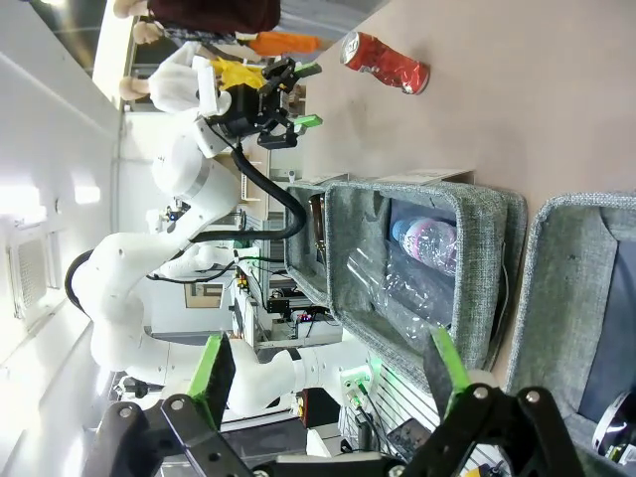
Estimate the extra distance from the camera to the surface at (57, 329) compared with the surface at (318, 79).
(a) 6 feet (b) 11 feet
a
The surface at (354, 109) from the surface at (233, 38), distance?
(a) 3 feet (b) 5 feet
b
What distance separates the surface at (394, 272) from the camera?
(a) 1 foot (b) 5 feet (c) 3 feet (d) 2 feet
d
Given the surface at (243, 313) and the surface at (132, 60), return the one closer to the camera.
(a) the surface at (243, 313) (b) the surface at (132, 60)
a
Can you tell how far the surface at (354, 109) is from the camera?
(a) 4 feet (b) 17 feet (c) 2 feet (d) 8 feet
c
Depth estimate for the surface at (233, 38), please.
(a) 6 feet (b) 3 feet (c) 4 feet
a
